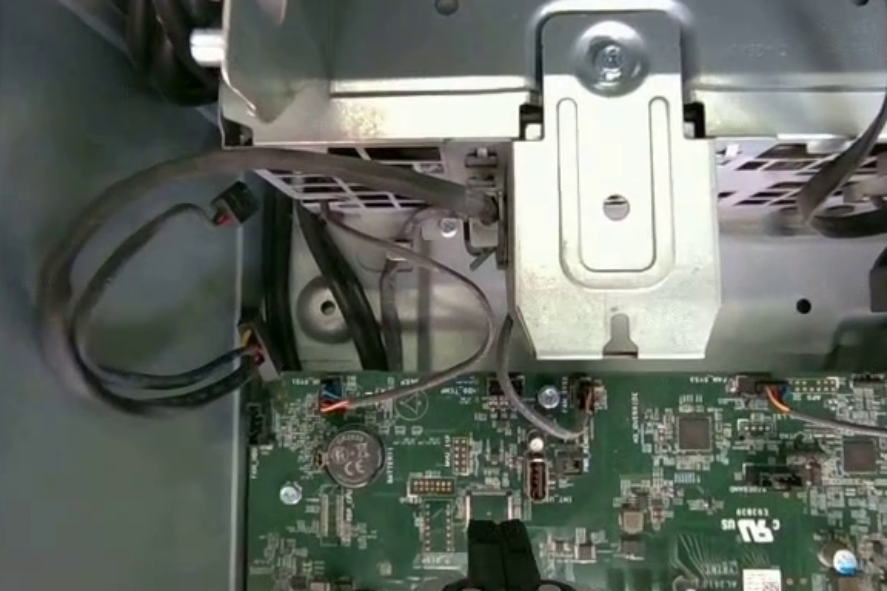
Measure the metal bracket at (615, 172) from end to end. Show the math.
Real size ≈ 8.2 cm
Opposite edges: (615, 13), (615, 353)
Apparent size = 353 - 13 = 340 px
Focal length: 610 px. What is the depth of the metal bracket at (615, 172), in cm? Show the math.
Depth = focal length × real size / apparent size = 610 × 8.2 / 340 = 14.7 cm
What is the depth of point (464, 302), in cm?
23.9
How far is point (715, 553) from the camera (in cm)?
21.5
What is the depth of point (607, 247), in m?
0.142
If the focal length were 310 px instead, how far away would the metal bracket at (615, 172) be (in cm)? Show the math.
Depth = focal length × real size / apparent size = 310 × 8.2 / 340 = 7.5 cm
